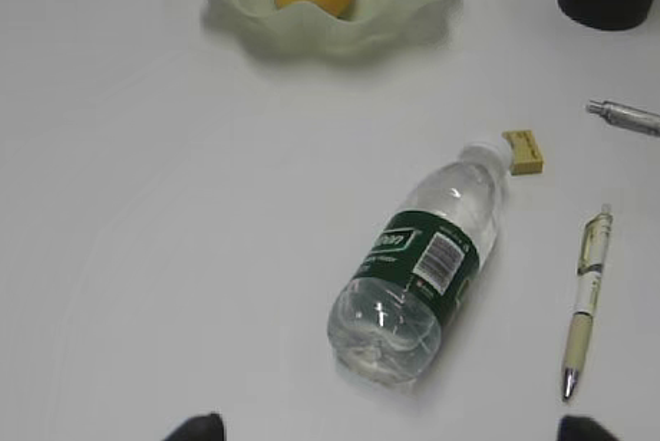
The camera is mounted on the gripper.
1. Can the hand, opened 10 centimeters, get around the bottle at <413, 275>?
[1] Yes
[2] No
[1] Yes
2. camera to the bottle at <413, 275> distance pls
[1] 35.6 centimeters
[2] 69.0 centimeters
[1] 35.6 centimeters
